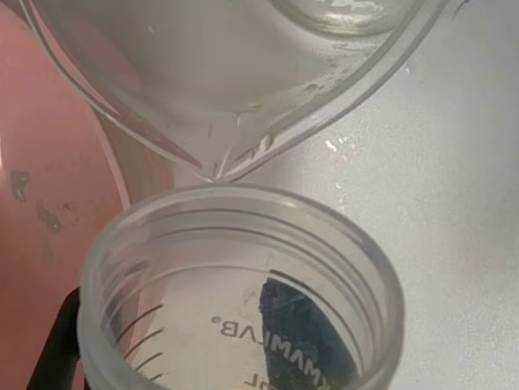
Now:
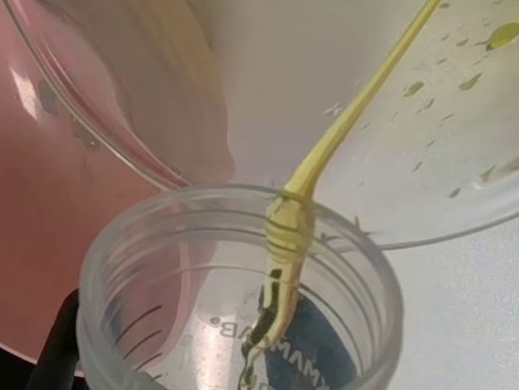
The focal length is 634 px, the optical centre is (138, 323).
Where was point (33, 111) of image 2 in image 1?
[1, 185]
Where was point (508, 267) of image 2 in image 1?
[421, 315]
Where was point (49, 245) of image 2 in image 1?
[11, 309]
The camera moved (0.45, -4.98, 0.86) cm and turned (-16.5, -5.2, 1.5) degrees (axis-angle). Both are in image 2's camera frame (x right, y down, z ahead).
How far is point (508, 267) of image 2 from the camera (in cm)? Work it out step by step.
Match in image 1: (421, 315)
Lens distortion: small
With the camera's turn undone = (421, 315) rotated by (16.5, 5.2, -1.5) degrees = (507, 112)
Parallax in y = 112 - 267 = -155 px
Pixels from centre = 112 - 323 = -211 px
Depth = (focal length * move down - pixels from centre * move ahead) / parallax = (634 * (-4.98) - (-211) * 0.86) / (-155) = (-3157.32 - (-181.46)) / (-155) = -2975.86 / (-155) = 19.2 cm
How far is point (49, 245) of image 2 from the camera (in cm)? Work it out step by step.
Match in image 1: (11, 309)
Lens distortion: small
With the camera's turn undone = (11, 309) rotated by (16.5, 5.2, -1.5) degrees = (63, 124)
Parallax in y = 124 - 245 = -121 px
Pixels from centre = 124 - 323 = -199 px
Depth = (focal length * move down - pixels from centre * move ahead) / parallax = (634 * (-4.98) - (-199) * 0.86) / (-121) = (-3157.32 - (-171.14)) / (-121) = -2986.18 / (-121) = 24.7 cm
